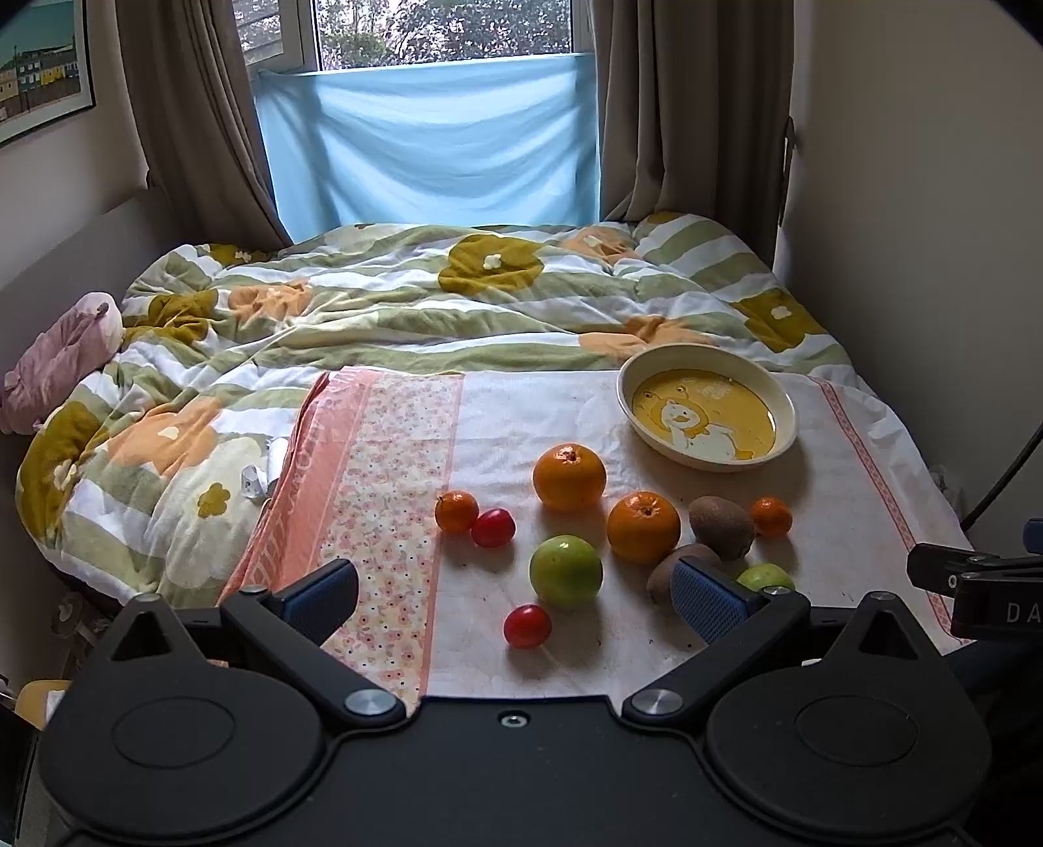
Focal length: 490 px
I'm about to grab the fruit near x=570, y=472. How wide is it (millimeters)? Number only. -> 60
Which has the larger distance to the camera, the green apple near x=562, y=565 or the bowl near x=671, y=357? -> bowl
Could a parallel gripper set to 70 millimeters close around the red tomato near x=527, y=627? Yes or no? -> yes
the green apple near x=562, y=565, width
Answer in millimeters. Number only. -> 52
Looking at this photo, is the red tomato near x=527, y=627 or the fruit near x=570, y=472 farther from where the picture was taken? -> fruit
